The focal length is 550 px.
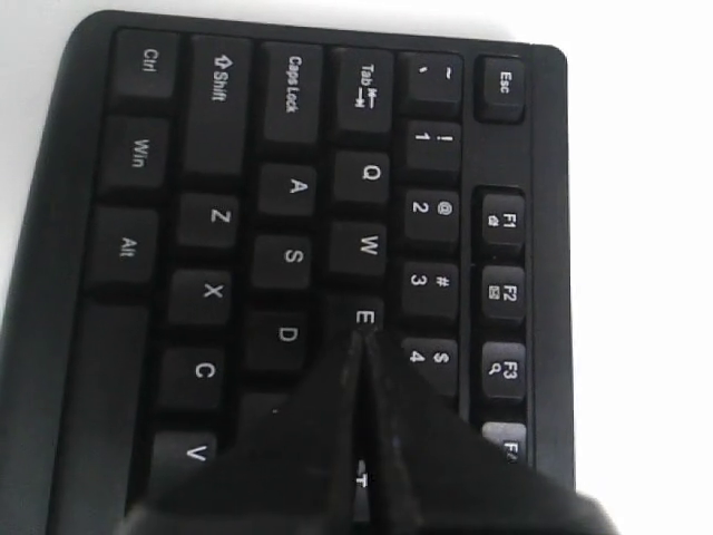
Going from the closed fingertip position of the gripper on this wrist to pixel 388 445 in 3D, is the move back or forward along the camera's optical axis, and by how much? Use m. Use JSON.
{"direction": "back", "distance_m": 0.049}

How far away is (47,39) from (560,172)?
151mm

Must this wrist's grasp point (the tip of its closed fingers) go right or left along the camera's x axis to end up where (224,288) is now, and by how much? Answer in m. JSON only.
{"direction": "left", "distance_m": 0.034}

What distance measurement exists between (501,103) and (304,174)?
57 mm

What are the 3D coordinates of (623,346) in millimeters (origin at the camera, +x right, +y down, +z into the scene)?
(78, 29, 161)

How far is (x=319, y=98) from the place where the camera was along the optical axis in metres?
0.145

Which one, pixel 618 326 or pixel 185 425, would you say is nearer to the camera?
pixel 185 425

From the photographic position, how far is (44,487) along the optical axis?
0.418 ft

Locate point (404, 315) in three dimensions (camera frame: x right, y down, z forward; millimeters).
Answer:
(12, 18, 138)

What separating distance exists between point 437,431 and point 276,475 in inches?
0.90

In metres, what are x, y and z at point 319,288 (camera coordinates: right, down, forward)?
(-0.009, 0.011, 0.139)

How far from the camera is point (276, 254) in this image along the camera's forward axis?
0.138 meters

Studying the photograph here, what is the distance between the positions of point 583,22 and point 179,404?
163 millimetres

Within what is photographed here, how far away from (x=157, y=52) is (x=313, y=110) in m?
0.043

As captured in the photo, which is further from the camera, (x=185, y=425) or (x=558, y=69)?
(x=558, y=69)

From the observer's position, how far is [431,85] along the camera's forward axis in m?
0.148

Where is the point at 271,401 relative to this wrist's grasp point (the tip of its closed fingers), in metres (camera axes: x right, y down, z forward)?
(-0.022, 0.004, 0.011)

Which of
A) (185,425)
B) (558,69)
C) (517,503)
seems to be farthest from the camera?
(558,69)

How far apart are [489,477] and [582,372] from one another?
0.362ft

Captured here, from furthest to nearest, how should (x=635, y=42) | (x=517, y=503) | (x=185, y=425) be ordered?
1. (x=635, y=42)
2. (x=185, y=425)
3. (x=517, y=503)

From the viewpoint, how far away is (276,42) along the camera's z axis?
147mm

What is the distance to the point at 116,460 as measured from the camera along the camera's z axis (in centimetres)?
12.7

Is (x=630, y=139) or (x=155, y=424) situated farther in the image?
(x=630, y=139)

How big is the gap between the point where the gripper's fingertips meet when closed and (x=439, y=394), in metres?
0.024

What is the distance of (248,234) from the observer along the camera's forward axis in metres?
0.139

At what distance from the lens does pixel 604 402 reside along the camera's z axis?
15.8 cm

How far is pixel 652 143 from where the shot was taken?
17.2 cm
